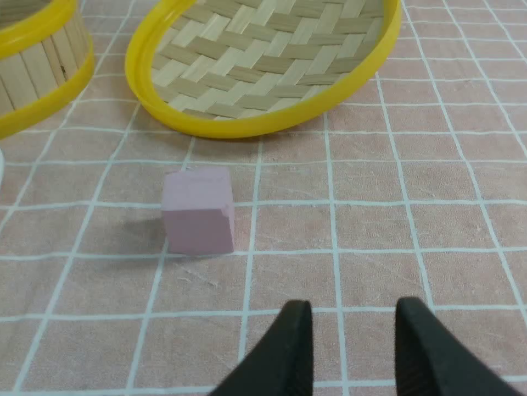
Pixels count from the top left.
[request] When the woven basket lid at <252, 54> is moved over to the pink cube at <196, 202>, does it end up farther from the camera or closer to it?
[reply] closer
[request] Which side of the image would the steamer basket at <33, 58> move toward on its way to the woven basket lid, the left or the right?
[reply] right
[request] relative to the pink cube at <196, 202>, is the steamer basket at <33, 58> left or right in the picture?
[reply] left
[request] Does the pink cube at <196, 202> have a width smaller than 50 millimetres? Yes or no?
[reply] yes
